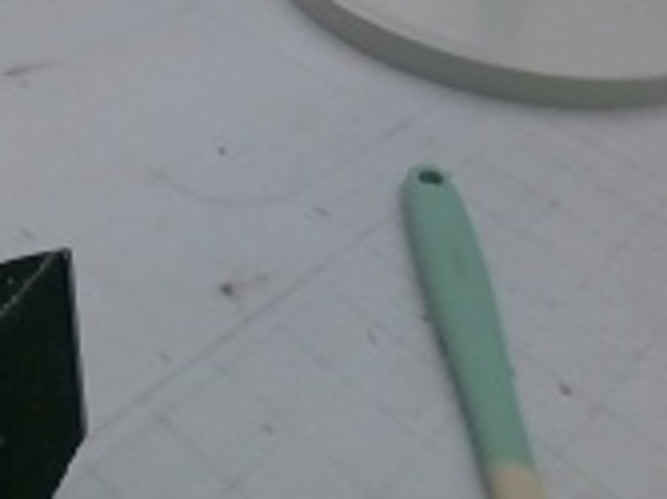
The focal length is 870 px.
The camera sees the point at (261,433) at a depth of 20 centimeters.
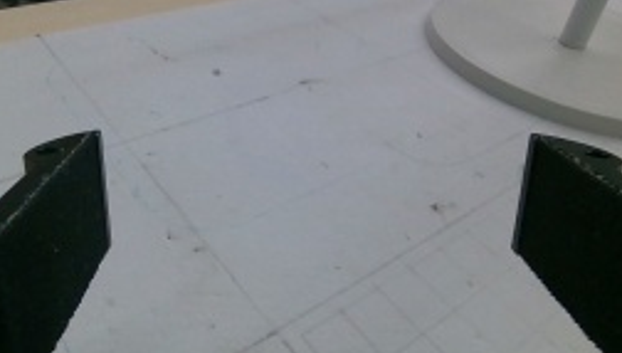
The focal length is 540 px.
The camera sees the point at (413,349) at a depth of 20 centimeters.
